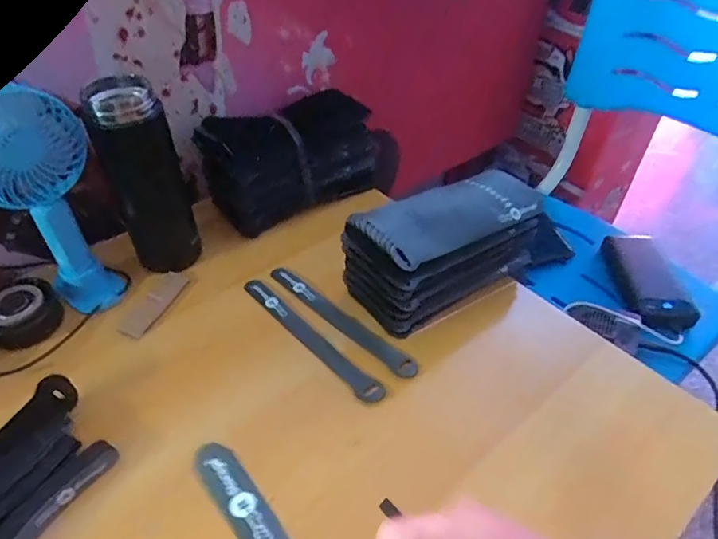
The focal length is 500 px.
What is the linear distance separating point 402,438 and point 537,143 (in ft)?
3.442

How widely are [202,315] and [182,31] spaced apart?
0.348 metres

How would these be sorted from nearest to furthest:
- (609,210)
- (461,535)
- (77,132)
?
(461,535) < (77,132) < (609,210)

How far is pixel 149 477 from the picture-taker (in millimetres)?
400

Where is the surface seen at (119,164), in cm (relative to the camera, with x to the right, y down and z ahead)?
(-25.3, -11.0, 53.2)

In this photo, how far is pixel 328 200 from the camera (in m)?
0.685

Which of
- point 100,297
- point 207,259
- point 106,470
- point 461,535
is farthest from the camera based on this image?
point 207,259

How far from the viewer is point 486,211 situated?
516 mm

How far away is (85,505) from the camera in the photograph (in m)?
0.382

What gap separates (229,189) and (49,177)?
0.202 metres

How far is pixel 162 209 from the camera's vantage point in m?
0.561

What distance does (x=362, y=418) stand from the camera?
0.442 metres

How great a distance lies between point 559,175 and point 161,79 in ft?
2.791

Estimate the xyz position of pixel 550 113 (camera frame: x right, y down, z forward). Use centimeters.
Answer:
(48.6, -39.6, 128.2)

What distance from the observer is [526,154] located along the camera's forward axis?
1.290 metres

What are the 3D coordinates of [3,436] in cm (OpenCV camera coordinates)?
(-28.4, 13.3, 40.3)

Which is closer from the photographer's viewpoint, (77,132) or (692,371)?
(77,132)

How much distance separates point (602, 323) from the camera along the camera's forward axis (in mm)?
619

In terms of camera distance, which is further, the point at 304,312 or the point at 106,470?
the point at 304,312

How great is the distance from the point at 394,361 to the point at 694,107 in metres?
0.851

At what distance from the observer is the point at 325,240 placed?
0.634 metres

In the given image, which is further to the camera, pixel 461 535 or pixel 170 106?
pixel 170 106

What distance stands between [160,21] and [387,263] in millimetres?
408
